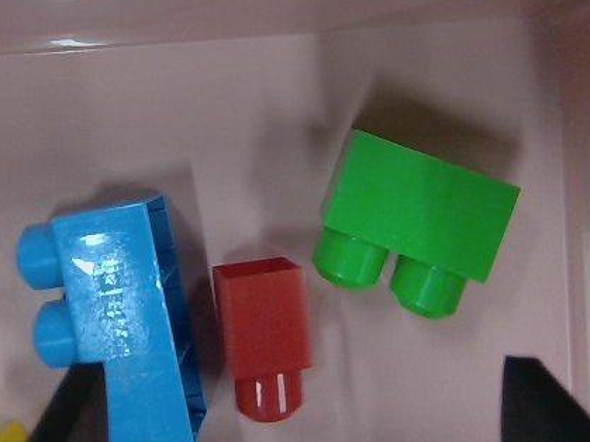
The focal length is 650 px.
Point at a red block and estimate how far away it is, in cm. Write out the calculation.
Position in the image: (264, 334)
Opposite edges: (224, 346), (309, 334)
Apparent size = √((309 − 224)² + (346 − 334)²) = 86 px
Actual size ≈ 3.2 cm
Depth = focal length × actual size ÷ apparent size = 650 × 3.2 ÷ 86 = 24.2 cm
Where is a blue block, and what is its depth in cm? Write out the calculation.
Position in the image: (126, 331)
Opposite edges: (37, 350), (190, 318)
Apparent size = √((190 − 37)² + (350 − 318)²) = 156 px
Actual size ≈ 6.0 cm
Depth = focal length × actual size ÷ apparent size = 650 × 6.0 ÷ 156 = 25.0 cm
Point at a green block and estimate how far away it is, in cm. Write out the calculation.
Position in the image: (417, 221)
Opposite edges: (326, 199), (493, 260)
Apparent size = √((493 − 326)² + (260 − 199)²) = 178 px
Actual size ≈ 6.4 cm
Depth = focal length × actual size ÷ apparent size = 650 × 6.4 ÷ 178 = 23.4 cm
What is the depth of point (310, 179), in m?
0.274
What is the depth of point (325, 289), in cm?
27.6
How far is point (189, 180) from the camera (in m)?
0.277
